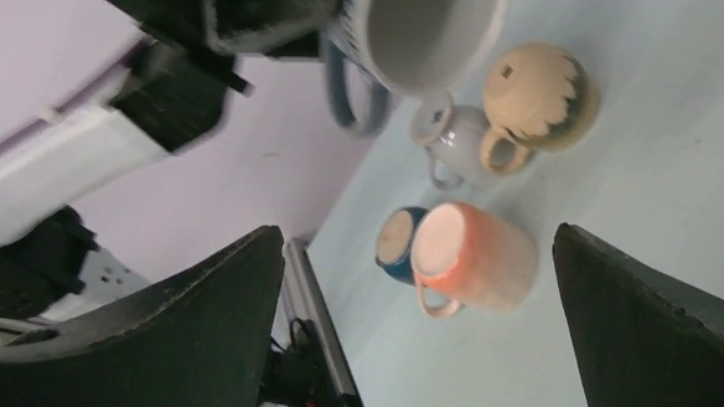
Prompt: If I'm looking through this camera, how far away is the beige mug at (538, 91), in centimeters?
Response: 48.2 centimeters

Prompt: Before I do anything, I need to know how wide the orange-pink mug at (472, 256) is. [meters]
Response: 0.116 meters

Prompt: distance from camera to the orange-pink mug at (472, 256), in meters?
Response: 0.456 meters

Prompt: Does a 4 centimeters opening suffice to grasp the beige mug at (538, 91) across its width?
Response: no

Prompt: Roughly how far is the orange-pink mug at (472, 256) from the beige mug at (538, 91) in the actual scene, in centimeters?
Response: 15.9 centimeters

